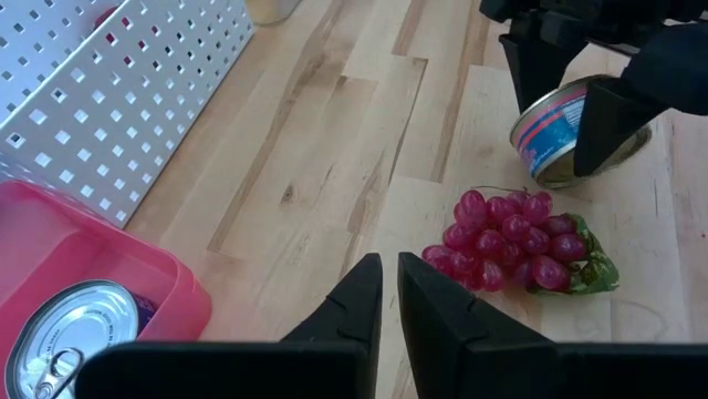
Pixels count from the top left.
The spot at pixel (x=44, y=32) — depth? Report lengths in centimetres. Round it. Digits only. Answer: 34
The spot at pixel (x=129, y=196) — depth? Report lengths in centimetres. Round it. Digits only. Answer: 31
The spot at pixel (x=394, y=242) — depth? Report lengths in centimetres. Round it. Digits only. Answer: 29
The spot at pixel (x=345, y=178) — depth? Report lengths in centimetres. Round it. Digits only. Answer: 32
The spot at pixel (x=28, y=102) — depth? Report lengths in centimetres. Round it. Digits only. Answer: 22
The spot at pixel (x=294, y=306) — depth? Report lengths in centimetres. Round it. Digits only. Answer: 27
